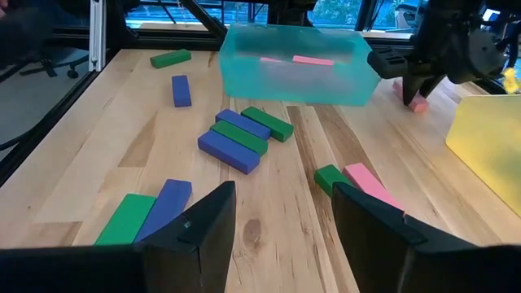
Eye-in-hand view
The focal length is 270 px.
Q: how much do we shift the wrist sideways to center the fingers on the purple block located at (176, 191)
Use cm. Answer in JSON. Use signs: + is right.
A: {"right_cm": -9.7}
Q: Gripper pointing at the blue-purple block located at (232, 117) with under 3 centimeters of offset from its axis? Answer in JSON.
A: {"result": false}
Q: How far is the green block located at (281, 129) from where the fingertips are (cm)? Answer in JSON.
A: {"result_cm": 24.2}
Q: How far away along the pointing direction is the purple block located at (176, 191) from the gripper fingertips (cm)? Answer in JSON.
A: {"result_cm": 12.7}
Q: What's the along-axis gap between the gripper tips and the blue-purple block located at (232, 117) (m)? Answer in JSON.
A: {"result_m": 0.251}
